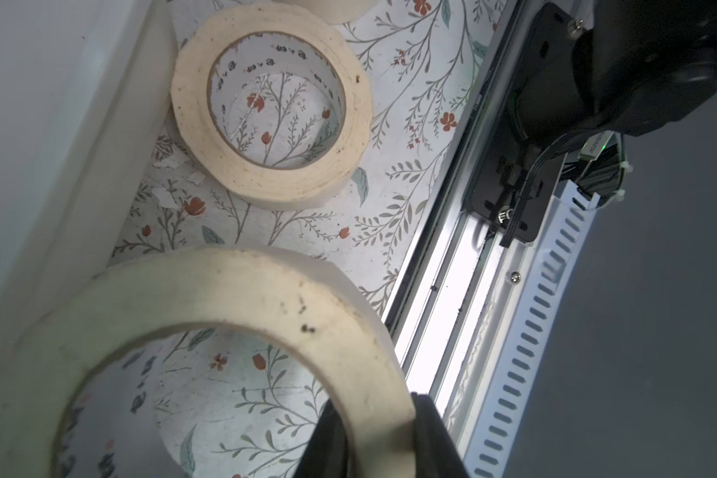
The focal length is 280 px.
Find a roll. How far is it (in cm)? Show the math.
Pixel: (261, 44)
Endpoints: (215, 177), (332, 28)
Apparent size = sqrt((332 - 215)^2 + (177 - 28)^2) = 189 px
Actual size ≈ 11.8 cm
Distance = focal length * actual size / apparent size = 280 * 11.8 / 189 = 17.5 cm
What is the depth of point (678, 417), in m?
0.276
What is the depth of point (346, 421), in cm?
7.0
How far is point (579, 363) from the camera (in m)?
0.255
